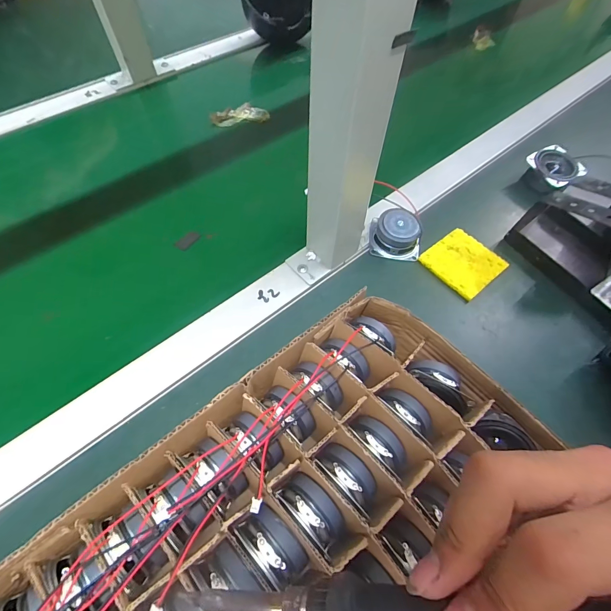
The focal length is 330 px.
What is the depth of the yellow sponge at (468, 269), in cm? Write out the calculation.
Opposite edges: (437, 241), (489, 284)
Actual span ≈ 6.9 cm
Span in the image = √((489 - 437)² + (284 - 241)²) = 67 px
Depth = focal length · actual span / span in the image = 330 · 6.9 / 67 = 34.0 cm
